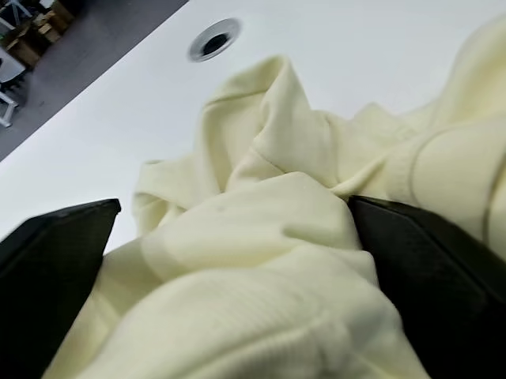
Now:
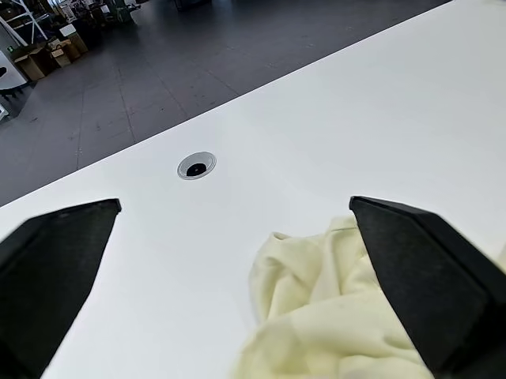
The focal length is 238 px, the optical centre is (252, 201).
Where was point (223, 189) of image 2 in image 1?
[238, 71]
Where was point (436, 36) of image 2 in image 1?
out of view
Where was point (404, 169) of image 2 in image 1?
out of view
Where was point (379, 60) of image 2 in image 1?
out of view
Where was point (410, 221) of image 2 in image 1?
on the gripper
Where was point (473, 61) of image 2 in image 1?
out of view
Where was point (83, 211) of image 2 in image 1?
on the gripper
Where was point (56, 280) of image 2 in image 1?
on the gripper
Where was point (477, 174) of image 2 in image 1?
out of view
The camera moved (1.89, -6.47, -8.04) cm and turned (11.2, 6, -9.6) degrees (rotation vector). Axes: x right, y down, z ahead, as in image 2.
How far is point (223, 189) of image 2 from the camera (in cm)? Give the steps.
Same point in image 1: (238, 71)
Lens distortion: small
Corrected for the turn = (238, 71) rotated by (-11.2, -6, 9.6) degrees = (232, 123)
Disparity in y = 123 − 189 = -66 px
Pixels from centre = 123 − 201 = -78 px
Depth = (focal length × move down − pixels from centre × move ahead) / disparity = (238 × (-6.47) − (-78) × (-8.04)) / (-66) = (-1539.86 − 627.12) / (-66) = -2166.98 / (-66) = 32.8 cm
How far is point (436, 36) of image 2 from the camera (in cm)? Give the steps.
Same point in image 1: out of view, so can't triangulate
Depth ≈ 49.0 cm
